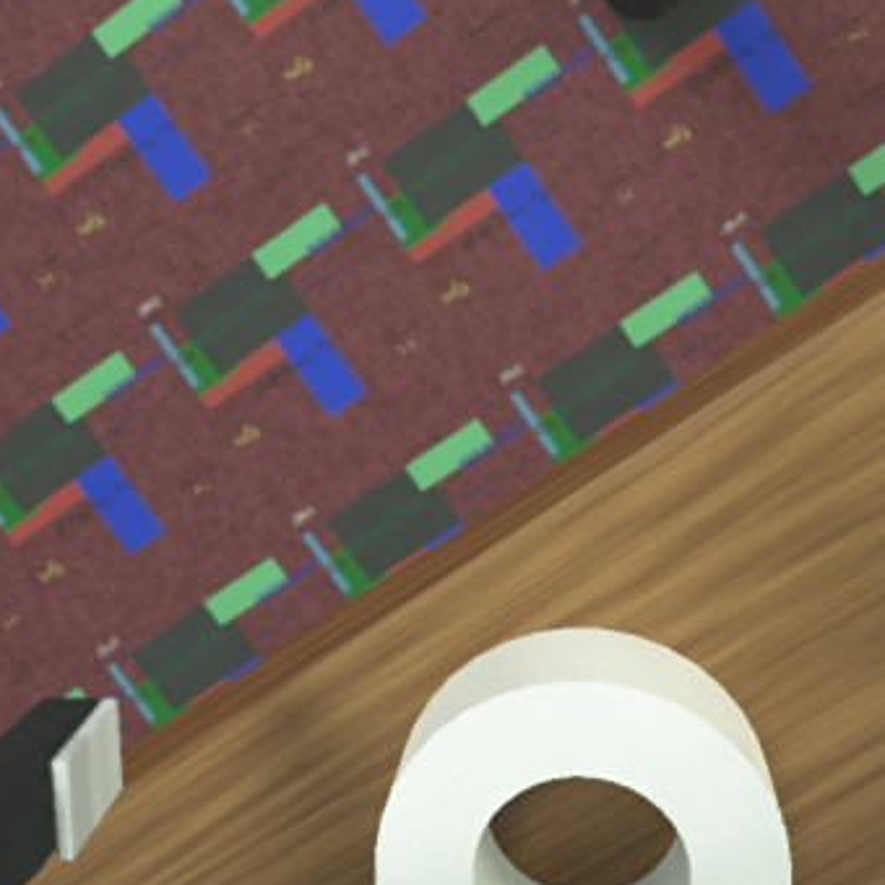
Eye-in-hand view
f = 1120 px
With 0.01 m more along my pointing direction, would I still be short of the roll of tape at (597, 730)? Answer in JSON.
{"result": true}
